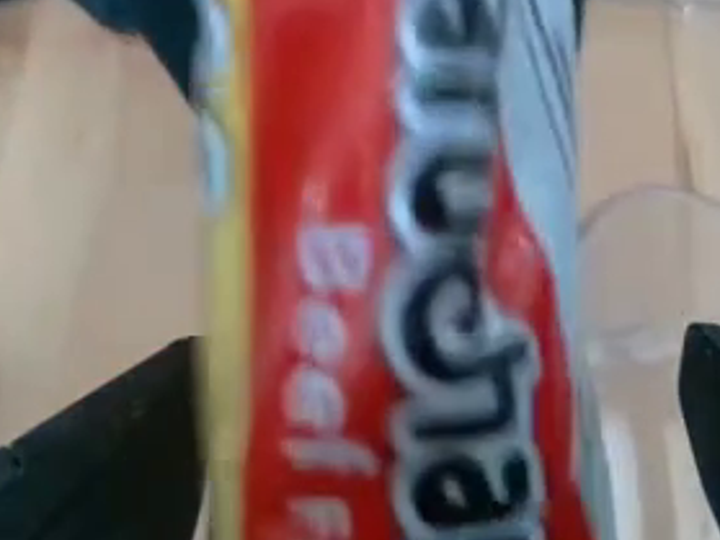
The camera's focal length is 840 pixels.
[request] is the spot at pixel (158, 73) closer than 50 cm to the camera
[A] No
[B] Yes
[reply] [B]
[request] Tell me which of the spot at pixel (114, 259) and the spot at pixel (264, 151) sits nearer to the lens.
[A] the spot at pixel (114, 259)
[B] the spot at pixel (264, 151)
[reply] [B]
[request] Estimate how far from the lens the spot at pixel (605, 280) is.
[A] 15.7 cm
[B] 3.8 cm
[C] 7.7 cm
[D] 32.0 cm
[reply] [D]
[request] What distance is the spot at pixel (641, 47) from the camera at?
[A] 60.3 cm
[B] 102.5 cm
[C] 174.1 cm
[D] 35.5 cm
[reply] [D]
[request] Estimate depth: the spot at pixel (112, 308).
[A] 122.6 cm
[B] 50.8 cm
[C] 32.7 cm
[D] 78.9 cm
[reply] [C]
[request] Tell me the distance from the camera to the spot at pixel (29, 73).
[A] 180.6 cm
[B] 106.3 cm
[C] 62.6 cm
[D] 36.9 cm
[reply] [D]
[request] Distance between the spot at pixel (605, 280) and the spot at pixel (158, 73) please
[A] 9.5 cm
[B] 20.8 cm
[reply] [B]
